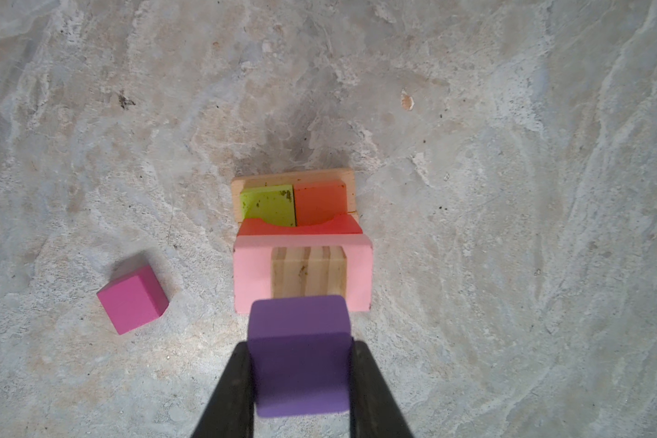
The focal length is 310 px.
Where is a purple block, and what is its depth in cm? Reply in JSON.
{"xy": [299, 329], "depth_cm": 8.8}
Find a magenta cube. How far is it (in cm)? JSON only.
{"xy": [133, 299], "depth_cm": 19.4}
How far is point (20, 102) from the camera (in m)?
0.19
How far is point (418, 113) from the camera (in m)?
0.20
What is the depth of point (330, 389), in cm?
9.0
